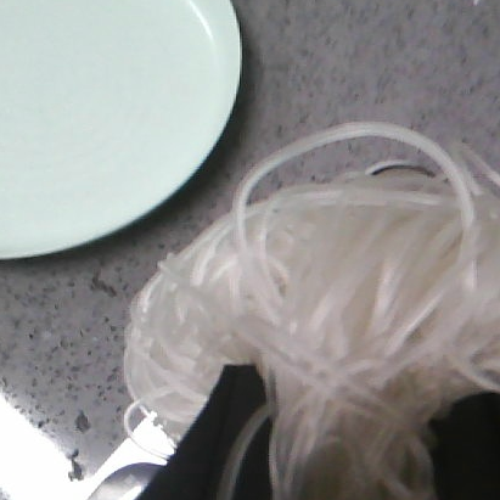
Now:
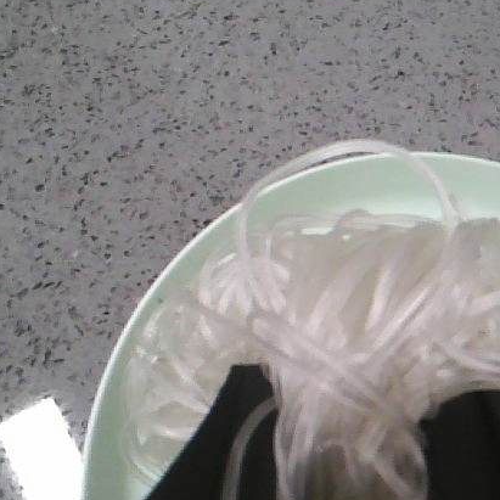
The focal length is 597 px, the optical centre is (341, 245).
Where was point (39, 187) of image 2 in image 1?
out of view
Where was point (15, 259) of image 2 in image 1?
out of view
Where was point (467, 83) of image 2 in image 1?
out of view
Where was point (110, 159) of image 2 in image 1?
out of view
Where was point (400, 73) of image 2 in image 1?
out of view
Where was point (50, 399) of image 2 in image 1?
out of view
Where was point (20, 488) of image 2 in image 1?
out of view
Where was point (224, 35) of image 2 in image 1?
out of view
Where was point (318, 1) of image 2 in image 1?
out of view
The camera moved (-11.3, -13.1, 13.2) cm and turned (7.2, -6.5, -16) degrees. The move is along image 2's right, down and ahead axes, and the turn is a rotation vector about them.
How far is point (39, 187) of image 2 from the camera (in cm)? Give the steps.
In image 1: out of view, so can't triangulate
Depth ≈ 20.0 cm
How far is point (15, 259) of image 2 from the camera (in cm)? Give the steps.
In image 1: out of view, so can't triangulate
Depth ≈ 18.9 cm
